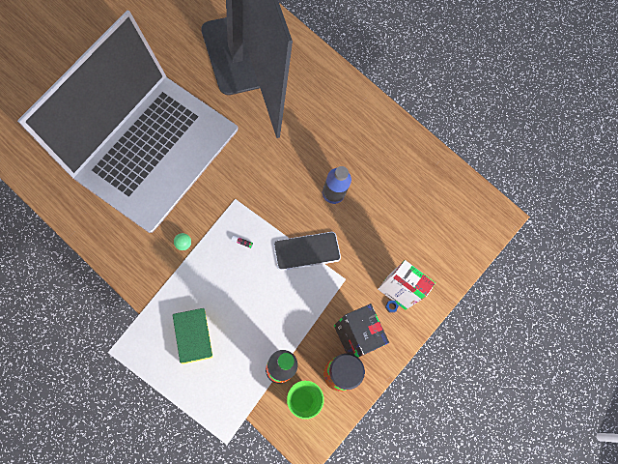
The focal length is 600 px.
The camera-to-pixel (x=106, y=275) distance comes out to 1.35 metres.
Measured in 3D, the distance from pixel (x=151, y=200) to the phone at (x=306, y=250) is 0.38 metres.
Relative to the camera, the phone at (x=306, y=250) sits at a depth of 1.40 metres.
